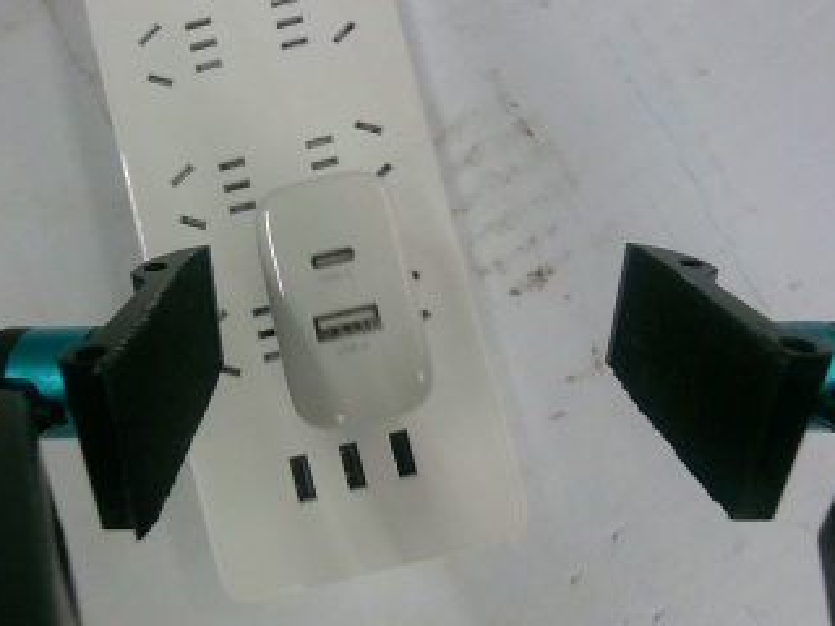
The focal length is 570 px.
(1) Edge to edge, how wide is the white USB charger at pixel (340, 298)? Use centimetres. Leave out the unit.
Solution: 3.8
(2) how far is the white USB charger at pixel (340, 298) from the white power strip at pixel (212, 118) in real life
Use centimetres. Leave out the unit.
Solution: 6.3
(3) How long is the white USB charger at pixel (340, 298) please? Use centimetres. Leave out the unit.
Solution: 6.8
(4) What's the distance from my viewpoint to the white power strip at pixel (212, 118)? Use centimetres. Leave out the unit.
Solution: 16.0
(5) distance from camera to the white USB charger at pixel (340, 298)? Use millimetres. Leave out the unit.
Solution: 156
